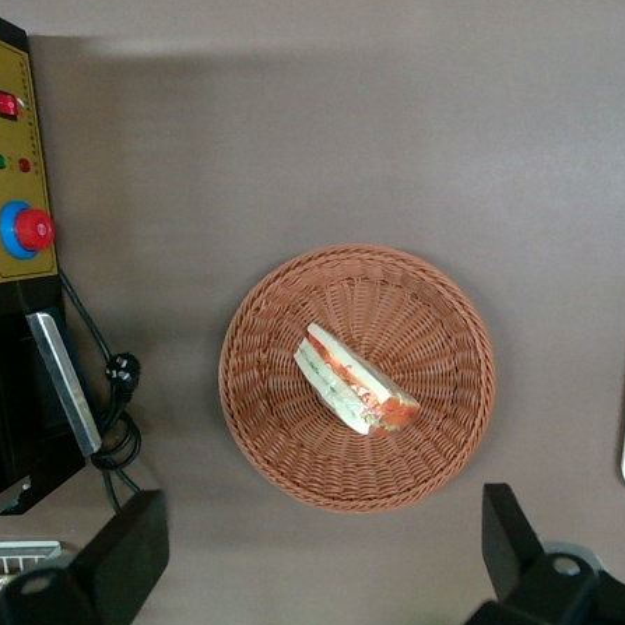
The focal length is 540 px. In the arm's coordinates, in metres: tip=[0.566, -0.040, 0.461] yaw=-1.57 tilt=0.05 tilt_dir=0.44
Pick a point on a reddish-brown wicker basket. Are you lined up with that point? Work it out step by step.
Reddish-brown wicker basket: pixel (396, 311)
Going straight down, the gripper lands at: (390, 312)
Gap right in the picture ≈ 0.007 m
Gap up in the picture ≈ 0.001 m
Picture right, in the arm's axes = (cos(yaw), sin(yaw)) = (cos(-1.57), sin(-1.57)) = (0.001, -1.000)
Picture up, in the arm's axes = (-sin(yaw), cos(yaw)) = (1.000, 0.001)
Move = gap right · picture right + gap up · picture up = 0.007 · (0.001, -1.000) + 0.001 · (1.000, 0.001) = (0.001, -0.007) m
Goal = tip + move = (0.566, -0.040) + (0.001, -0.007) = (0.567, -0.047) m
Distance to move = √(0.001² + (-0.007)²) = 0.007 m
Lined up (within 0.02 m)? 0.007 < 0.02, so yes
